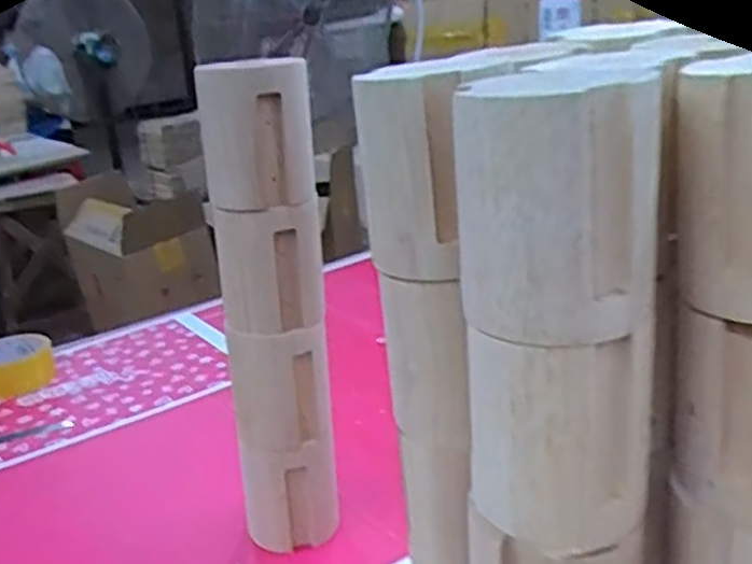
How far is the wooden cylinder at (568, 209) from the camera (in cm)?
32.3
